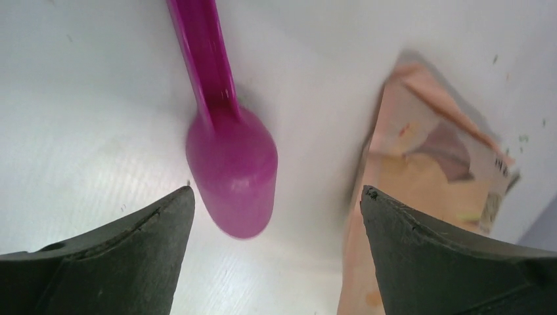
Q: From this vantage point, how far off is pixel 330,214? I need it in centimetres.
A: 28.8 cm
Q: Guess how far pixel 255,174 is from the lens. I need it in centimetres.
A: 16.8 cm
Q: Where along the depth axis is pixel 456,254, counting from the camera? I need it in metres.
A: 0.068 m
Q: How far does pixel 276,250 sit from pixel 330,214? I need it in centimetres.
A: 6.5 cm
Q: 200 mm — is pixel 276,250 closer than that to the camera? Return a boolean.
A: false
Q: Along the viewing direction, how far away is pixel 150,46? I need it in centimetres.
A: 15.5 cm
